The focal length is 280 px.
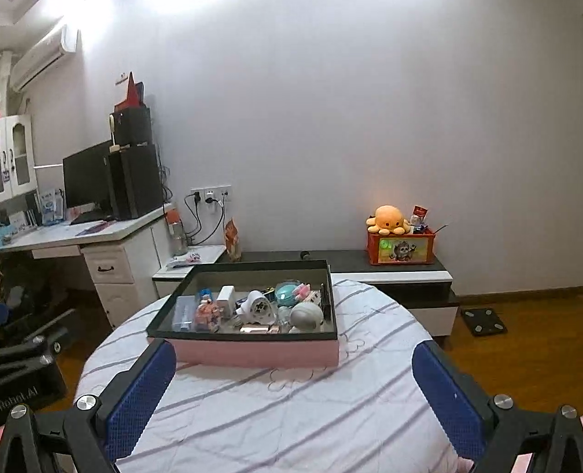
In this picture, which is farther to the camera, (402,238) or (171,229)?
(171,229)

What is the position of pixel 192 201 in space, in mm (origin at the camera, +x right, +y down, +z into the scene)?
(-577, -213, 1586)

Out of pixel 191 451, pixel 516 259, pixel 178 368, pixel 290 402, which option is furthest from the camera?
pixel 516 259

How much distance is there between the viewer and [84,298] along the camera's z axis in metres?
1.98

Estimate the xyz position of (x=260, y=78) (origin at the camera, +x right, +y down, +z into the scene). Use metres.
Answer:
(-0.165, -0.848, 1.340)

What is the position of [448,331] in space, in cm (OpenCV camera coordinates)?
(81.8, 47.4, 124.6)

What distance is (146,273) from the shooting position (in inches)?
50.90

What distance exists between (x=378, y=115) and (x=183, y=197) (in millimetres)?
1183

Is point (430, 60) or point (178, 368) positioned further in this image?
point (430, 60)

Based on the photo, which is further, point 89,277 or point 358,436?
point 89,277

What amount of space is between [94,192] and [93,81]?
2.724 ft

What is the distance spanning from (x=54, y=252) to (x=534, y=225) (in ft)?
9.67

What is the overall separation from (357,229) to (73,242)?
1.53 meters

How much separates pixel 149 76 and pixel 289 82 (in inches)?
34.15

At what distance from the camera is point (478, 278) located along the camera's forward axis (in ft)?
5.05

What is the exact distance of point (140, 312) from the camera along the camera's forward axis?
1.680ft

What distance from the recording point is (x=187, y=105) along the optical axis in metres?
1.42

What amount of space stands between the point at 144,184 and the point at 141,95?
0.52m

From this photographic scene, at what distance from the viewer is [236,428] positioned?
0.873 feet

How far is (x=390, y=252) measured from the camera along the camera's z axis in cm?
133.6

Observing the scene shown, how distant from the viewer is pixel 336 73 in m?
1.29

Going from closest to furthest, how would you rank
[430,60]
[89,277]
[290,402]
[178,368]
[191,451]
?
[191,451], [290,402], [178,368], [430,60], [89,277]

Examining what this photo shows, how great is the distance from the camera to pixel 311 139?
1421mm
